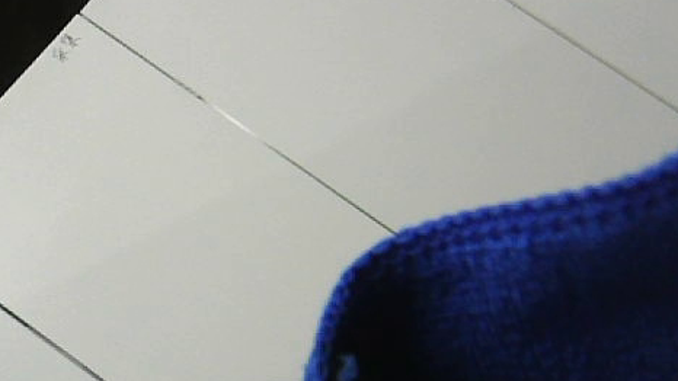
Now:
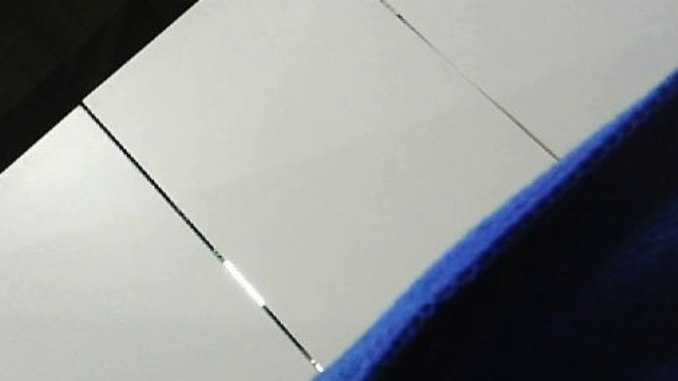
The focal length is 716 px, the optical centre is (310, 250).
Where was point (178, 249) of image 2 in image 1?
[22, 356]
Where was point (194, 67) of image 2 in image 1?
[5, 170]
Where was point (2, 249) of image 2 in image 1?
out of view
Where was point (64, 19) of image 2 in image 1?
out of view
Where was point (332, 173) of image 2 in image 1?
[163, 253]
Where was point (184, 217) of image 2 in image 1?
[22, 322]
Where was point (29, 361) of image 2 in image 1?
out of view
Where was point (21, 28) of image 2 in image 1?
out of view
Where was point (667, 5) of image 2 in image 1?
[426, 59]
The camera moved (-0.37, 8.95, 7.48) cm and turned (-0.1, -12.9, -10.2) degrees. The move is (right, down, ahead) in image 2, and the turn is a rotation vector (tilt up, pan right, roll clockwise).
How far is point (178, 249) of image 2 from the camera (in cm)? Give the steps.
Same point in image 1: (22, 356)
Lens distortion: small
Without the rotation = (22, 356) rotated by (0.1, 12.9, 10.2) degrees = (183, 313)
Parallax in y = 313 - 249 = 64 px
Pixels from centre = 313 - 250 = 63 px
Depth = (focal length * move down - pixels from centre * move ahead) / parallax = (716 * 8.95 - 63 * 7.48) / 64 = (6408.2 - 471.24) / 64 = 5936.96 / 64 = 92.8 cm
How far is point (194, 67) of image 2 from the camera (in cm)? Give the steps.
Same point in image 1: (5, 170)
Lens distortion: small
Without the rotation = (5, 170) rotated by (0.1, 12.9, 10.2) degrees = (198, 138)
Parallax in y = 138 - 67 = 71 px
Pixels from centre = 138 - 250 = -112 px
Depth = (focal length * move down - pixels from centre * move ahead) / parallax = (716 * 8.95 - (-112) * 7.48) / 71 = (6408.2 - (-837.76)) / 71 = 7245.96 / 71 = 102.1 cm
